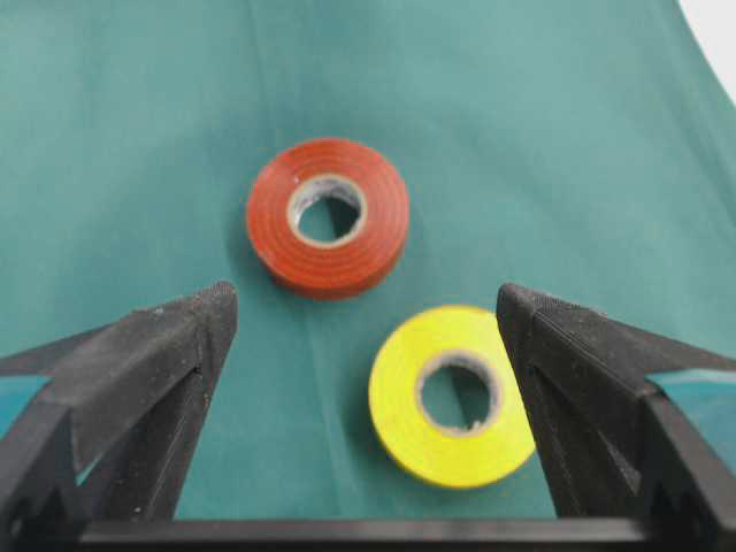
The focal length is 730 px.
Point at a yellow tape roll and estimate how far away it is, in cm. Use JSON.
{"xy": [455, 459], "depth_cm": 29.6}
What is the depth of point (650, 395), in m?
0.10
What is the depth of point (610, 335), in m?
0.12
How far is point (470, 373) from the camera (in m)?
0.33
